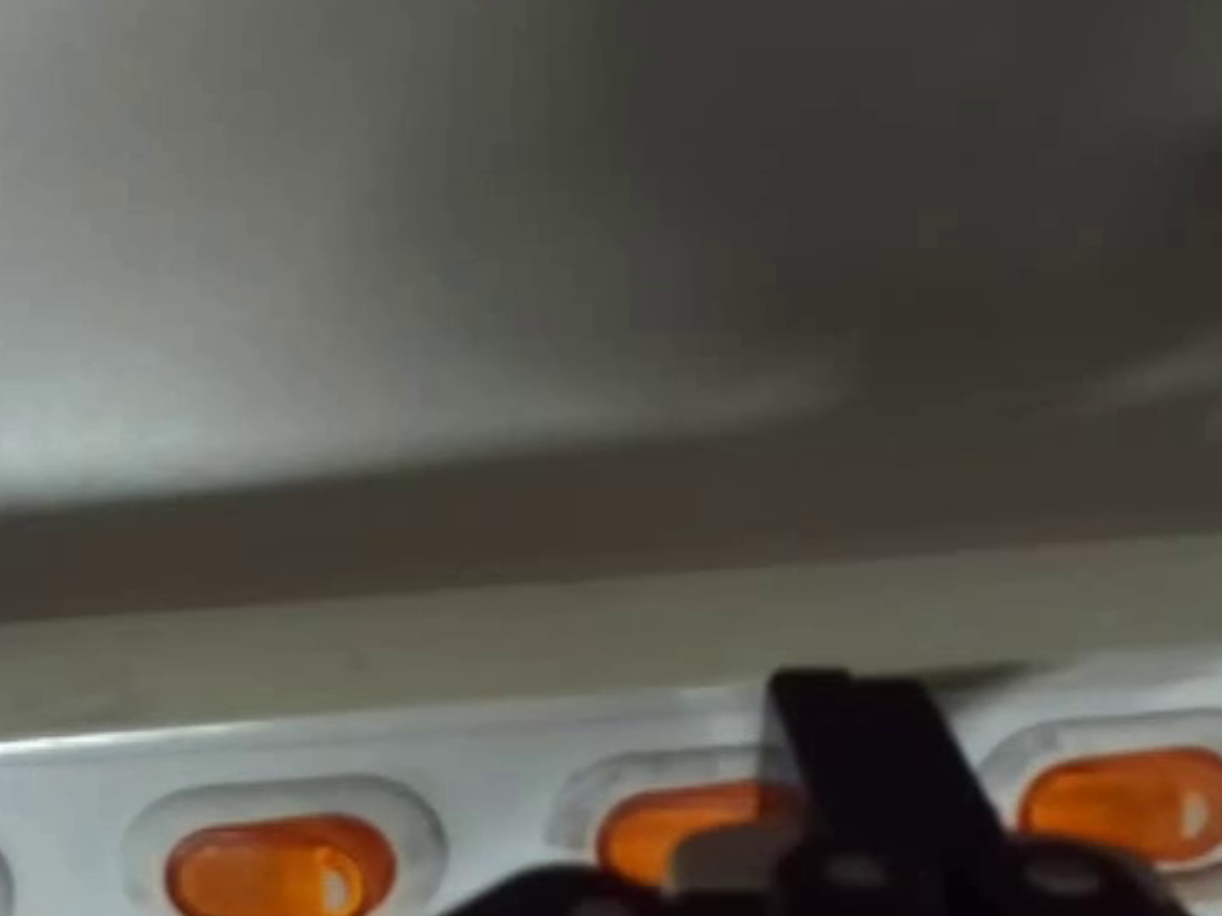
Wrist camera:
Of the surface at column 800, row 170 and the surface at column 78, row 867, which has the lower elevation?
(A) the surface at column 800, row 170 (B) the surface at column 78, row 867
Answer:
(A) the surface at column 800, row 170
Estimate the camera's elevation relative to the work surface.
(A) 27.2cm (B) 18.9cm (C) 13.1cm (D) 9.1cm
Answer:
(B) 18.9cm
